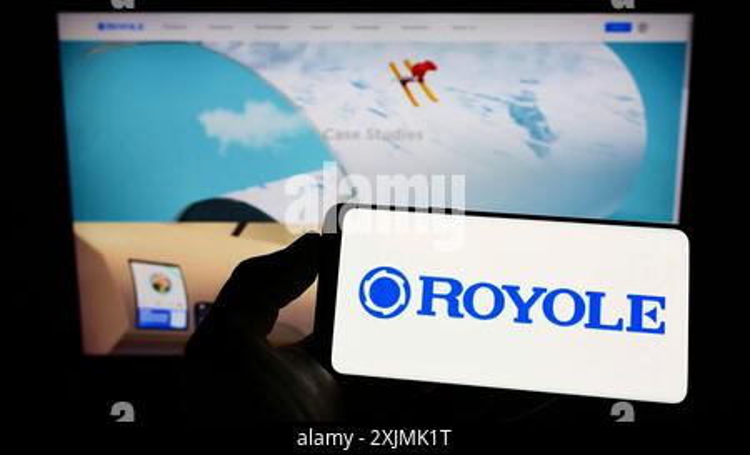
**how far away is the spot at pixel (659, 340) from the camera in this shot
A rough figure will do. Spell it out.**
Thirty-four centimetres.

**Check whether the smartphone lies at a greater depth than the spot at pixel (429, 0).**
No.

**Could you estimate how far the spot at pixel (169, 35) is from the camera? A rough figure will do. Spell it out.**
Fifty centimetres.

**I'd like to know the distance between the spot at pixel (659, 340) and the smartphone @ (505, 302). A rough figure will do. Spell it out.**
Seven centimetres.

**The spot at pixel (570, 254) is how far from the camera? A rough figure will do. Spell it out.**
Thirty-four centimetres.

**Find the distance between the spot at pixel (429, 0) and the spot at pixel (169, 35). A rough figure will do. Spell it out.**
Eighteen centimetres.

